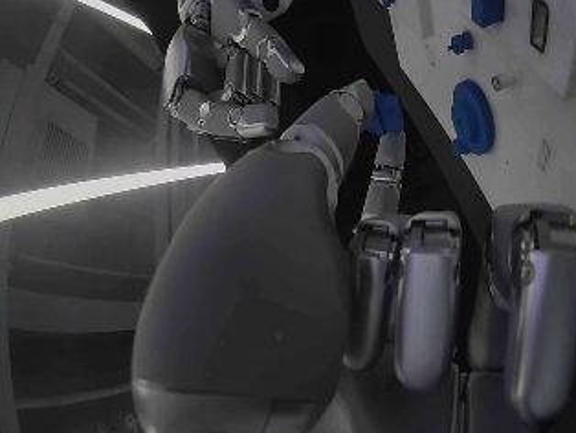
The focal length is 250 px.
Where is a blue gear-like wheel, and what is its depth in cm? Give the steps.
Pixel: (470, 111)
Endpoints: (473, 83), (473, 153)
Span in the image = 153 - 83 = 70 px
Physical span ~ 5.7 cm
Distance = focal length * physical span / span in the image = 250 * 5.7 / 70 = 20.4 cm
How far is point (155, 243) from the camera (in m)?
2.339
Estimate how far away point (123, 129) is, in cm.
222.3
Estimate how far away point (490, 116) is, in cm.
18.9
